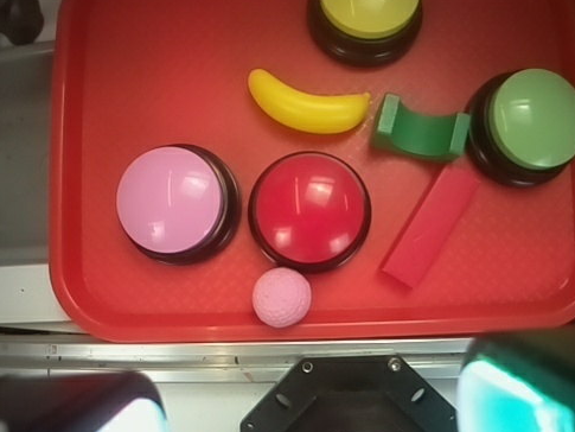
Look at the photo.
Depth to the red tray, please. (in m) A rough figure will do. Format: JSON -> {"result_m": 0.29}
Measure the width of the red-domed button located at (310, 210) from the image. (in m) A rough figure will do. Format: JSON -> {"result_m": 0.08}
How wide must the gripper open to fit around the small pink dimpled golf ball, in m? A rough figure will do. Format: JSON -> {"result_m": 0.04}
Give the depth of the small pink dimpled golf ball relative to the camera. (in m) A rough figure will do. Format: JSON -> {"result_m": 0.25}
Compute the norm of the vector from the red tray located at (160, 61) to the pink button located at (172, 202). (in m) A rough figure will do. Format: JSON -> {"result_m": 0.12}
